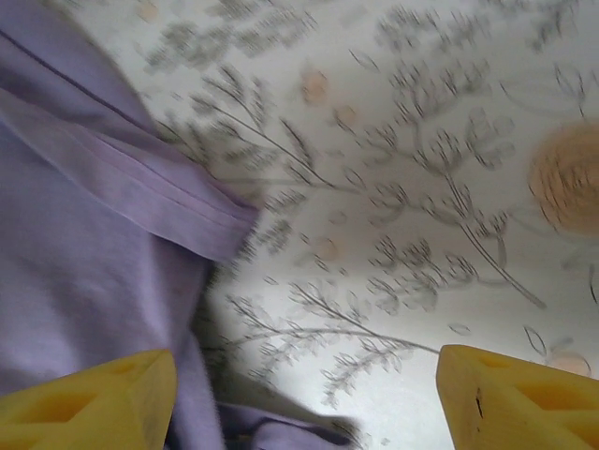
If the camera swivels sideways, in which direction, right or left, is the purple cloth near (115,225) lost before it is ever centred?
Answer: right
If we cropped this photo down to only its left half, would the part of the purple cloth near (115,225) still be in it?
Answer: yes
